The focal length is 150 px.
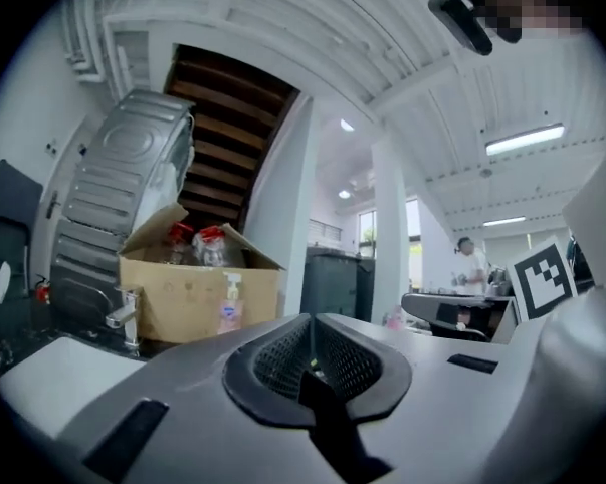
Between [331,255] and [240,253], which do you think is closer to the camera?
[240,253]

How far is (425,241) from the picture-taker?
4.210m

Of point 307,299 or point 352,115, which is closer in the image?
point 307,299

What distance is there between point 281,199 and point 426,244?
523.1cm

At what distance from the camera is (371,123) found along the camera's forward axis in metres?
1.246

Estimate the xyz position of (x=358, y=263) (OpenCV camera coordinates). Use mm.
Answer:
(507, 200, 1339)

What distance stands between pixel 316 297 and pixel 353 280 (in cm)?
41.2

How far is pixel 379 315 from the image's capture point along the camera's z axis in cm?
115.0

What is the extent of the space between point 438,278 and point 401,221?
14.174 ft

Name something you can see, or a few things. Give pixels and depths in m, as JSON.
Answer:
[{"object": "cardboard box", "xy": [185, 296], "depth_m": 0.376}]

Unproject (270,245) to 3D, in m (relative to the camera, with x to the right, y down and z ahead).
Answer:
(-0.244, 0.027, 1.141)

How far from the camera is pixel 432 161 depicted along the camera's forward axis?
1.791 m

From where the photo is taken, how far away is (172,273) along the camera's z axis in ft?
1.184

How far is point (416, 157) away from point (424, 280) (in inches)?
157.38

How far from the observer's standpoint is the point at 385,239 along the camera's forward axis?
4.143 ft

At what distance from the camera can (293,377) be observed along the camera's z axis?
8.1cm

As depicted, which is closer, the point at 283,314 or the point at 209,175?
the point at 283,314

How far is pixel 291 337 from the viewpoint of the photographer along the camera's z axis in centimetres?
8.4
